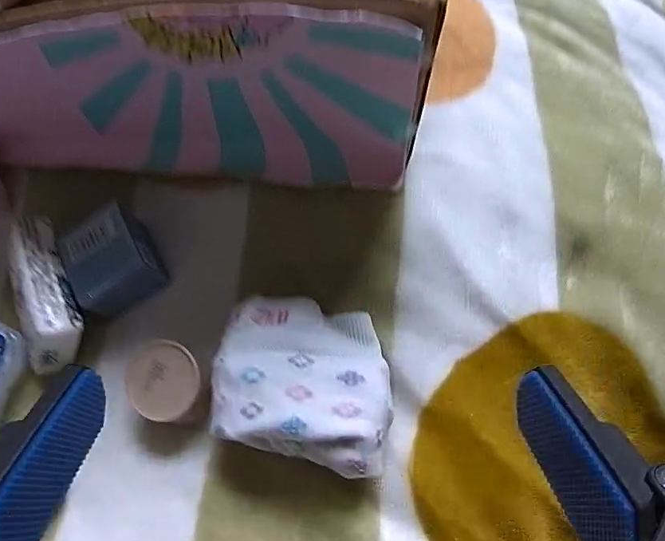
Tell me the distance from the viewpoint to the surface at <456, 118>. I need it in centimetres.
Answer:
24.1 cm.
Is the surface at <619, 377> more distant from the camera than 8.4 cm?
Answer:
Yes.
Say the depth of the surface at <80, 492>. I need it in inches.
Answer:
7.6 in.
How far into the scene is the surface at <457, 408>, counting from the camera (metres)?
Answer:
0.192 m.
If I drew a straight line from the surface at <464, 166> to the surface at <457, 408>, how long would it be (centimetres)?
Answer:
11.5 cm.
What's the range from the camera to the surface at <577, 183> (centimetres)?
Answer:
22.5 cm.
